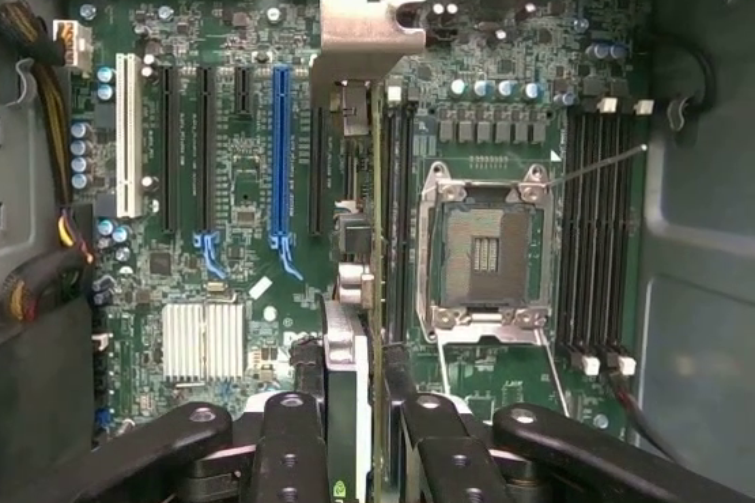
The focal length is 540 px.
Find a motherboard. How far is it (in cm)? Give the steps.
Pixel: (221, 186)
Edges: (77, 193), (640, 196)
Size in pixels = √((640 − 77)² + (196 − 193)²) = 563 px
Physical size ≈ 31.8 cm
Depth = focal length × physical size / size in pixels = 540 × 31.8 / 563 = 30.5 cm
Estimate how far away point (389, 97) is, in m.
0.278
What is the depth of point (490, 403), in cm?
31.1
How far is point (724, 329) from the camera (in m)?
0.249
